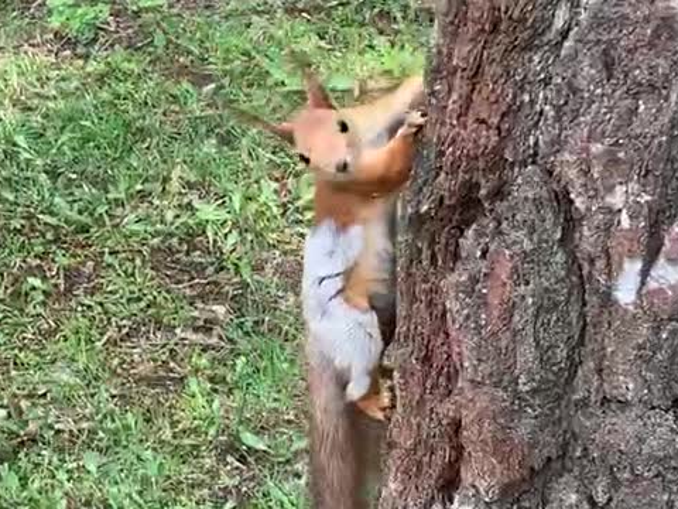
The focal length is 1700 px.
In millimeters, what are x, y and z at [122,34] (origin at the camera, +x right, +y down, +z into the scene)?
(-539, -546, 4236)

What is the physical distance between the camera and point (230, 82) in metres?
3.99

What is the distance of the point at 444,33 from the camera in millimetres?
1352

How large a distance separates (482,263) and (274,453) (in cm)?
178

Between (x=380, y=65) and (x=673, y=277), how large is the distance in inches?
102

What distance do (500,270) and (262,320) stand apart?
6.78 feet

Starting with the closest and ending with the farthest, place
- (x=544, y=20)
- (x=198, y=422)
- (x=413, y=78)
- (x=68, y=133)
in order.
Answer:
(x=544, y=20) → (x=413, y=78) → (x=198, y=422) → (x=68, y=133)

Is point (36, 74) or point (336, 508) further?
point (36, 74)

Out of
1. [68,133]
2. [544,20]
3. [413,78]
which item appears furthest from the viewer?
[68,133]

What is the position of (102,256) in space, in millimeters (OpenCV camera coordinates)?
(-492, 4, 3544)

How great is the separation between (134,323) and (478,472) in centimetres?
202

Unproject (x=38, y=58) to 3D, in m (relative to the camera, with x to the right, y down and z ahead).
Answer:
(-0.73, -0.48, 4.14)

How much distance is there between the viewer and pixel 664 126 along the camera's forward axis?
1188 mm

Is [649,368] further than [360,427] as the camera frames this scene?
No

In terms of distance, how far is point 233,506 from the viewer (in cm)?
299

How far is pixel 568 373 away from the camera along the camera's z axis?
4.40 ft

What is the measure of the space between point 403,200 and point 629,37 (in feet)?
1.19

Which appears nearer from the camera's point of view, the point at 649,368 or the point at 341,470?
the point at 649,368

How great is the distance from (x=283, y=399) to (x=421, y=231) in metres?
1.76

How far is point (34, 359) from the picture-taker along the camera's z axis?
328 centimetres

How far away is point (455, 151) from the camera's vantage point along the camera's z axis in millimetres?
1362

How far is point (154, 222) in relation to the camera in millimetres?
3623

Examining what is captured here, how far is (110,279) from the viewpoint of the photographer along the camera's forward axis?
348cm
